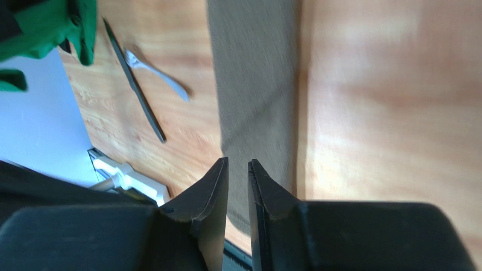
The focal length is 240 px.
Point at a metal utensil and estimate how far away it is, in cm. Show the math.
Location: (133, 82)
Opposite edges: (105, 25), (163, 142)
Apparent size = √((163 - 105)² + (142 - 25)²) = 131 px
Actual size ≈ 21.1 cm
Depth = focal length · actual size / apparent size = 240 · 21.1 / 131 = 38.7 cm
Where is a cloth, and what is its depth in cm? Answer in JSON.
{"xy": [253, 25], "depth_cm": 20.7}
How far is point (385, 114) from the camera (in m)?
0.163
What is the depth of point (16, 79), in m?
0.305
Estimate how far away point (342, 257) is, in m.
0.030
